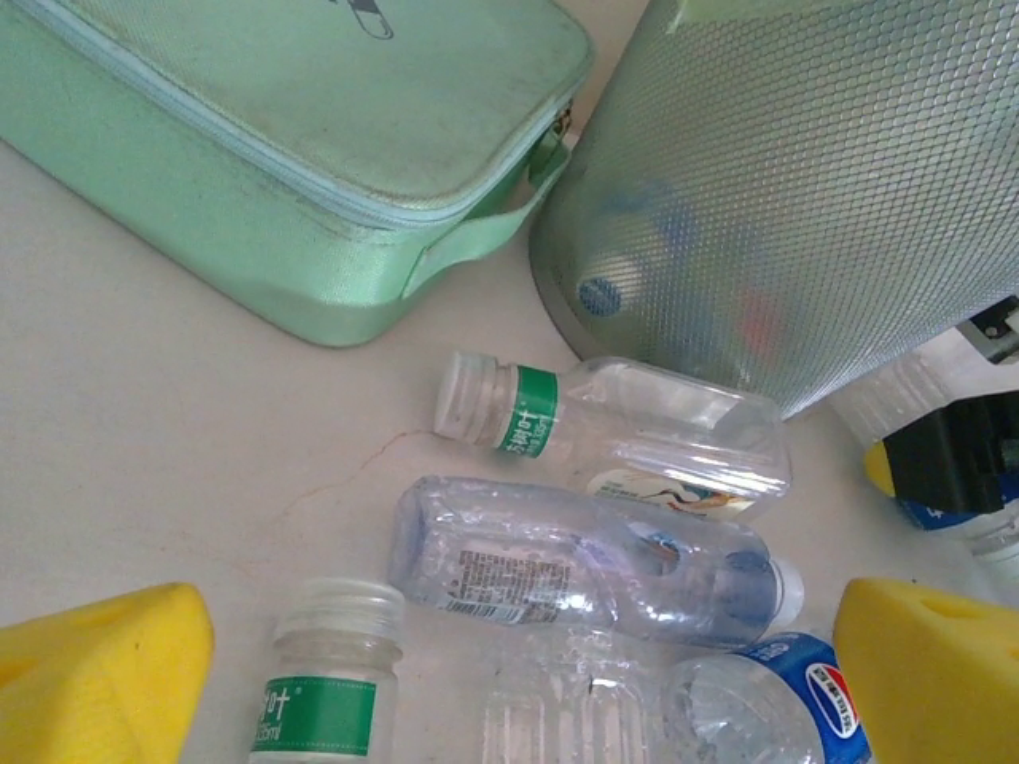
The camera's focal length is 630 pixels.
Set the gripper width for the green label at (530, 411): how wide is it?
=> Approximately 17 mm.
